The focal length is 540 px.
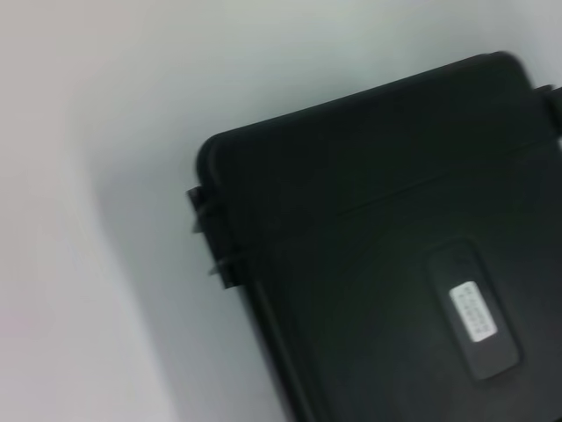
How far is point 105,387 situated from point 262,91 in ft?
0.822

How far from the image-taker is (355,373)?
308 mm

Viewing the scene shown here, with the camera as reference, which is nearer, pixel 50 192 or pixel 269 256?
pixel 269 256

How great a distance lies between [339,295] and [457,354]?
0.262 feet

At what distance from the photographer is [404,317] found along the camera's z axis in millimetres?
317

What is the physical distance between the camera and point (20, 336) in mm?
386

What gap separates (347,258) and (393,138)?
0.080 m

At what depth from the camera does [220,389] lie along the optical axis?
1.322 feet

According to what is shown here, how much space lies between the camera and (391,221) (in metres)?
0.322

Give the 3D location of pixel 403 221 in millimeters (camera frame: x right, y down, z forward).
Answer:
(74, 2, 324)

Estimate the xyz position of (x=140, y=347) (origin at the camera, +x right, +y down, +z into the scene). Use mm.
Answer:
(-102, 96, 397)

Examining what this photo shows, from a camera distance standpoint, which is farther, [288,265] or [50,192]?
[50,192]

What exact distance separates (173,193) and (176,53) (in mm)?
110

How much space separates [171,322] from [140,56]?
0.673 feet

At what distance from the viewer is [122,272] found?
40.1cm

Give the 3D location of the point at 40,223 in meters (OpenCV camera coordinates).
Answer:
(-0.175, 0.005, 0.397)

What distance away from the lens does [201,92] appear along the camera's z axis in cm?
42.2

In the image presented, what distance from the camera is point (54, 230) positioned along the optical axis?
398 mm

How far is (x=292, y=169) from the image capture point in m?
0.315

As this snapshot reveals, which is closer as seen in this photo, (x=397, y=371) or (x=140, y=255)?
(x=397, y=371)

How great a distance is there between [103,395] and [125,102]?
0.218m
